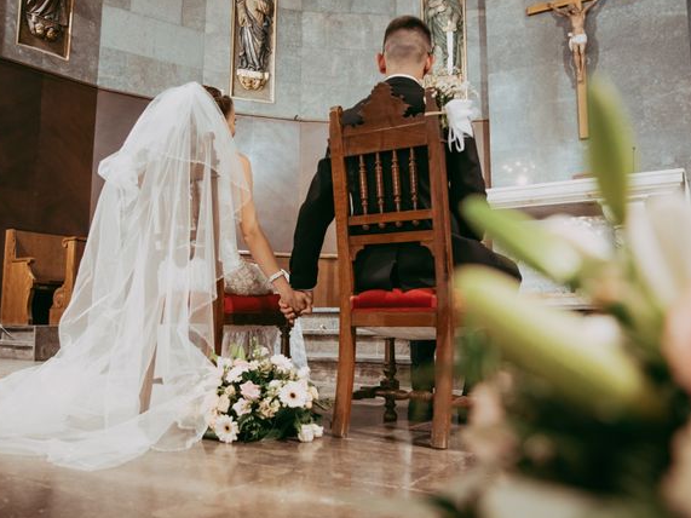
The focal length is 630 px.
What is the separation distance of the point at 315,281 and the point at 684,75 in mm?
6339

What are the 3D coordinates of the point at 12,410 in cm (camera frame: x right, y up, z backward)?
(-134, -61, -253)

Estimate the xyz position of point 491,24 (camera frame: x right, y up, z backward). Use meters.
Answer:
(1.98, 3.17, -8.62)

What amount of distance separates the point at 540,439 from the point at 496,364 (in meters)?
0.06

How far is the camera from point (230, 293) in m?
3.57

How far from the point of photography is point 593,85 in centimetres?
36

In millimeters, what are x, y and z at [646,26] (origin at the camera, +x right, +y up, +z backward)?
(3595, 2781, -7648)

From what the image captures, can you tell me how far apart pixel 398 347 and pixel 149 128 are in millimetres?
3387

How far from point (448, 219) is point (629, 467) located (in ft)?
7.24

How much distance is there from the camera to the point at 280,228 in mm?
9590

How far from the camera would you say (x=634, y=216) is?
417 millimetres

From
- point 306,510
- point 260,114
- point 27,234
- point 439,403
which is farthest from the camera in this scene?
point 260,114

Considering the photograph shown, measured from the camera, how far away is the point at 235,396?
8.50ft

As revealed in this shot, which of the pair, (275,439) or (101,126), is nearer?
(275,439)

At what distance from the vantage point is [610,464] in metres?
0.35

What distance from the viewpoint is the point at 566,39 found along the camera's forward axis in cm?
808

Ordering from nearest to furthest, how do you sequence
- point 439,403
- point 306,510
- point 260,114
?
point 306,510 < point 439,403 < point 260,114

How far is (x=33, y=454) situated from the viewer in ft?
7.08

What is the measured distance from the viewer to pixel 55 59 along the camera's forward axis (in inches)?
330

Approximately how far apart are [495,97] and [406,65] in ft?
19.1

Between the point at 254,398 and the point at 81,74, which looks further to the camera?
the point at 81,74

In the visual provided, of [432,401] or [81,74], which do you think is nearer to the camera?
[432,401]

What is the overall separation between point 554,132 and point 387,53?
18.2ft
